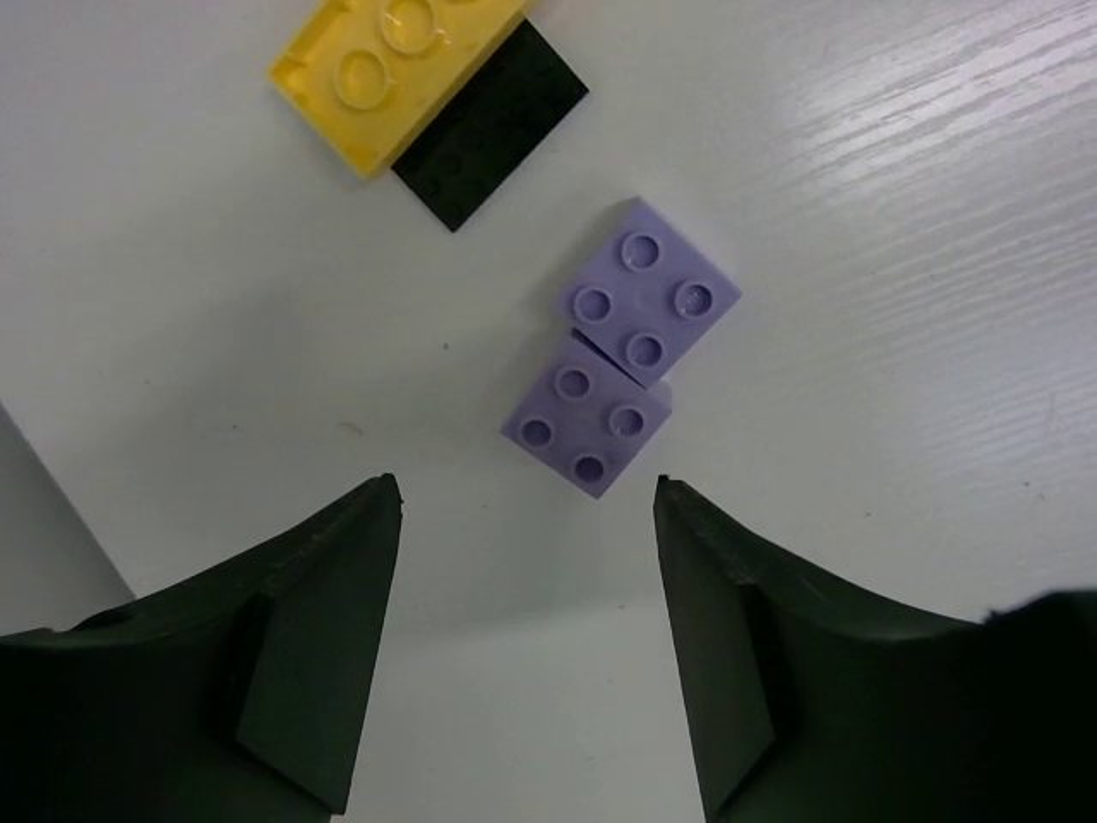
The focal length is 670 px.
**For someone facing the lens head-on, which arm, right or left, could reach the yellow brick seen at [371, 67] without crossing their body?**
right

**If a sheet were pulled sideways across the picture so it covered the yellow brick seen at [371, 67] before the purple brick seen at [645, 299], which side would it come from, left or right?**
left

